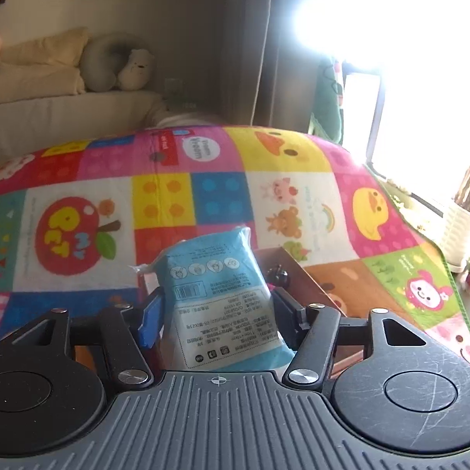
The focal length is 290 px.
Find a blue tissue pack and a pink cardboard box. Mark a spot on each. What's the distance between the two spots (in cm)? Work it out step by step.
Blue tissue pack: pixel (217, 296), depth ≈ 12.7 cm
Pink cardboard box: pixel (298, 269), depth ≈ 36.2 cm
Offset in the image plane ≈ 10.9 cm
Depth offset = 36.2 - 12.7 = 23.5 cm
Distance = sqrt(offset in the image plane^2 + depth offset^2) = sqrt(10.9^2 + 23.5^2) = 25.9 cm
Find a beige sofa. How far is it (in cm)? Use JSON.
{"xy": [24, 122], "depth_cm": 88.6}
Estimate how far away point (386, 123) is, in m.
2.332
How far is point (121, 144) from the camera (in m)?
0.530
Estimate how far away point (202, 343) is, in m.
0.117
